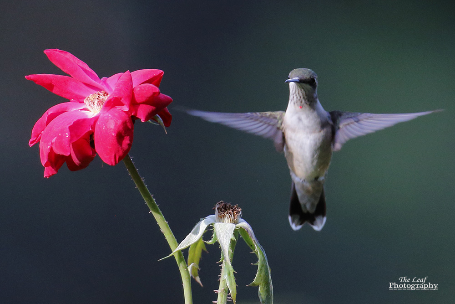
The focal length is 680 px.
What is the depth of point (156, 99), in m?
0.18
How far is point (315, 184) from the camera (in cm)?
29.9
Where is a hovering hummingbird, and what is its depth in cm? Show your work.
Position in the image: (306, 139)
Endpoints: (188, 110), (432, 112)
Apparent size = √((432 − 188)² + (112 − 110)²) = 244 px
Actual size ≈ 10.0 cm
Depth = focal length × actual size / apparent size = 680 × 10.0 / 244 = 27.9 cm
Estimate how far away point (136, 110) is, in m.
0.18
